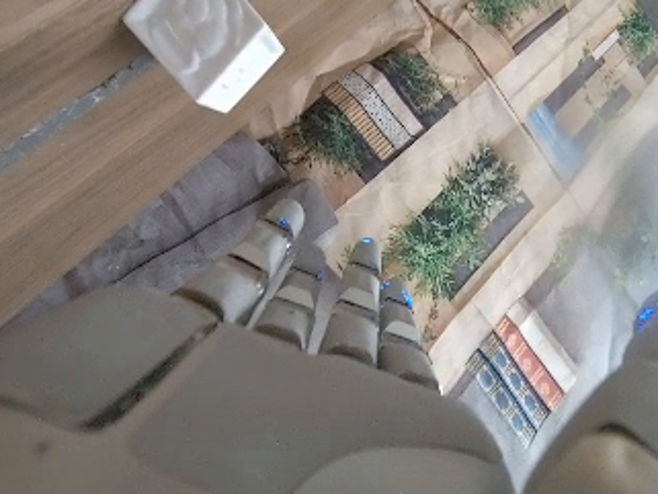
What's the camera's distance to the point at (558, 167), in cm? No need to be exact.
68 centimeters.
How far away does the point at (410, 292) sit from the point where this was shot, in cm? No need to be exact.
58 centimeters.
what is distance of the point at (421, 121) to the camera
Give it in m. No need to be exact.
0.63 meters.
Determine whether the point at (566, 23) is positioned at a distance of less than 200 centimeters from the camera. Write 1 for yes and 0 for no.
1
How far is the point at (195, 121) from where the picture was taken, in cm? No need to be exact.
44 centimeters.
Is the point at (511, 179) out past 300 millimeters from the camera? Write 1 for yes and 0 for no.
1
